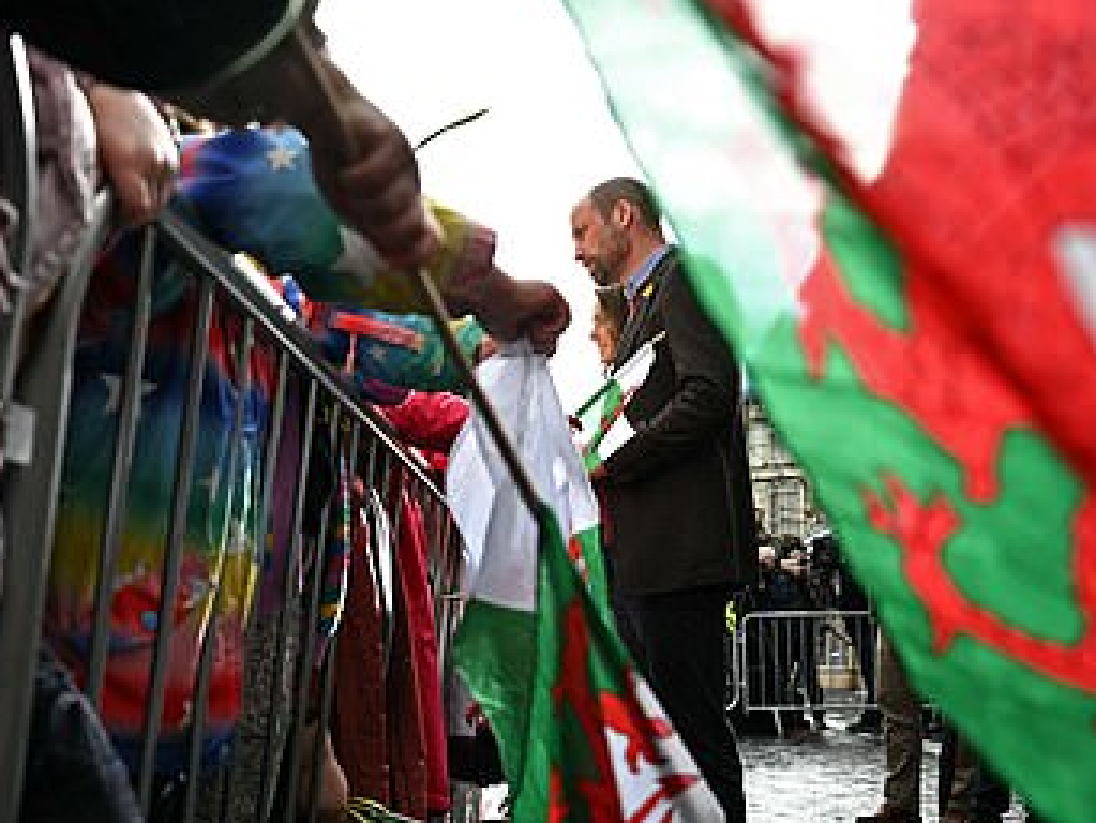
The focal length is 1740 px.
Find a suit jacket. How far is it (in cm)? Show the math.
Pixel: (679, 451)
Edge pixels: (676, 252), (679, 586)
Apparent size = sqrt((679 - 676)^2 + (586 - 252)^2) = 334 px
Real size ≈ 70.0 cm
Depth = focal length * real size / apparent size = 1740 * 70.0 / 334 = 364.7 cm
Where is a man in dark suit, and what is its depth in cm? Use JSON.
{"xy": [679, 551], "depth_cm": 362.2}
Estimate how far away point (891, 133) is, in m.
1.392
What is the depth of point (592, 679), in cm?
198.4
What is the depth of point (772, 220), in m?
1.468
